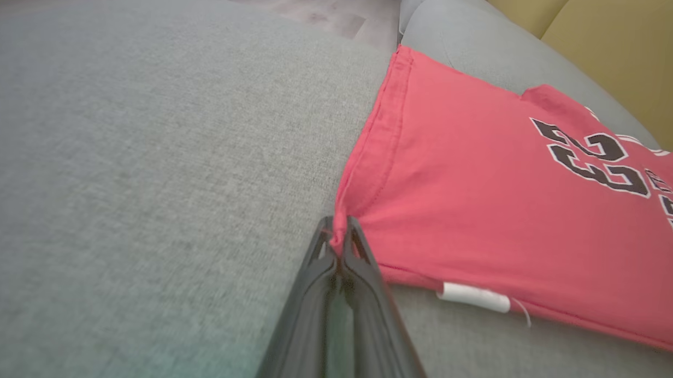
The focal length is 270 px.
Find which of pixel column 188, row 258 and pixel column 268, row 87 lies farther from the camera.
=> pixel column 268, row 87
Compute the depth of pixel column 335, row 125 in camera coordinates.
=> 16.2 cm
Estimate how far from the lens pixel column 184, row 322 is.
=> 8.1 cm
From where the camera stands, is pixel column 232, row 361 or pixel column 573, row 349 closer?
=> pixel column 232, row 361
Camera distance of pixel column 105, row 229?
=> 9.3 cm
